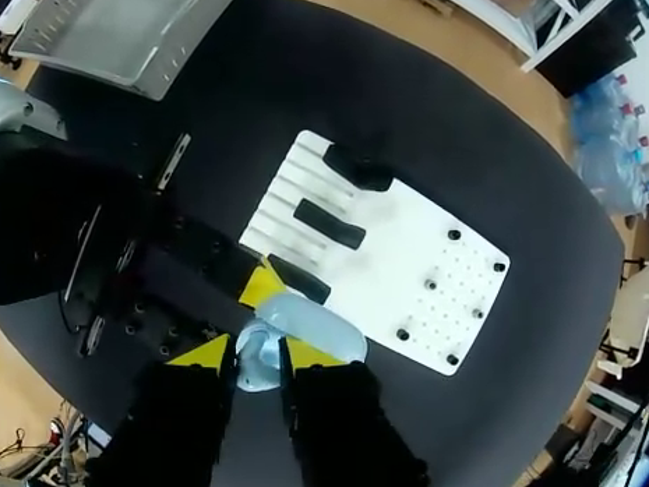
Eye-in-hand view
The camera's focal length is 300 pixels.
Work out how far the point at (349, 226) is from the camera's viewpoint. 271 millimeters
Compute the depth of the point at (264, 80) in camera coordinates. 292 millimeters
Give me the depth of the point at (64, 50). 255 millimeters
